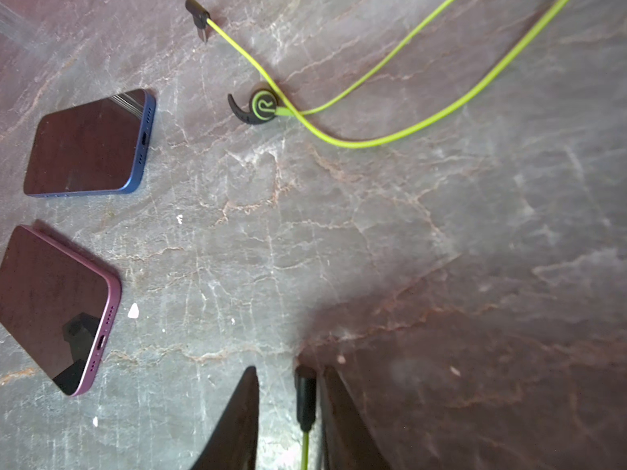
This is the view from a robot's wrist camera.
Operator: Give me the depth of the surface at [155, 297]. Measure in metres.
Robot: 0.148 metres
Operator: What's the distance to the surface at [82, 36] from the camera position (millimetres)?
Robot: 242 millimetres
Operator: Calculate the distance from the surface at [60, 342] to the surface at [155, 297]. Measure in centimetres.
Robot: 8.0 centimetres
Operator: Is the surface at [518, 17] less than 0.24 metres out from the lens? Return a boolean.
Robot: True
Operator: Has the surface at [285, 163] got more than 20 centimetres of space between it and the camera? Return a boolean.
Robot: False
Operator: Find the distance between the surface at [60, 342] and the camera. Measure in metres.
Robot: 0.160 metres
